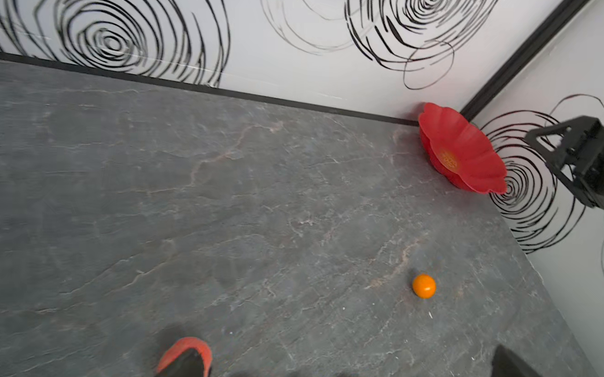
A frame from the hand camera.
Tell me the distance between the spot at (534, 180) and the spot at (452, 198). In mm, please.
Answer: 221 mm
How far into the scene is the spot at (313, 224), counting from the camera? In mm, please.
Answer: 447 mm
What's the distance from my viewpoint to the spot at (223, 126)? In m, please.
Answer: 0.487 m
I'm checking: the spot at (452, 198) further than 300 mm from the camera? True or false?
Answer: True
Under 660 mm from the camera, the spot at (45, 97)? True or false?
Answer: True
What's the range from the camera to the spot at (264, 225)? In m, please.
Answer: 0.418 m
